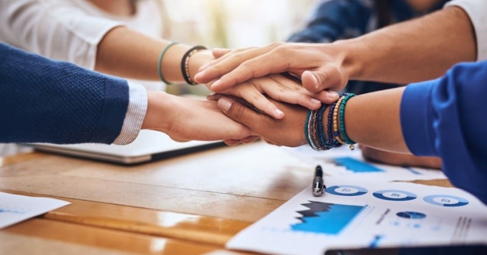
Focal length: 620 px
* **the teal beaded bracelet at (161,61) distance from viewpoint:** 104.5 centimeters.
* **nearest pick (the white paper document at (360,165), the white shirt cuff at (133,114)):** The white shirt cuff.
* **more distant: the black beaded bracelet at (187,62) or the black pen:** The black beaded bracelet.
* **further back: pixel (47,151) or pixel (343,123):** Pixel (47,151).
* **camera range to pixel (294,69):** 88.0 centimeters.
